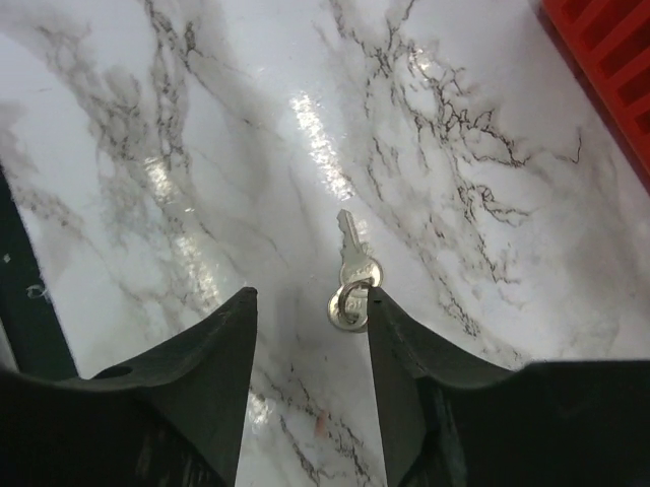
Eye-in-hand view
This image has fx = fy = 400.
<question>Let me know the depth of the point at 307,107.</question>
<answer>18.7 cm.</answer>
<question>Can you measure the point at 225,377 to the point at 307,107?</question>
<answer>13.1 cm.</answer>
<question>Give the depth of the point at 534,44 relative to the camera.</question>
<answer>19.2 cm.</answer>
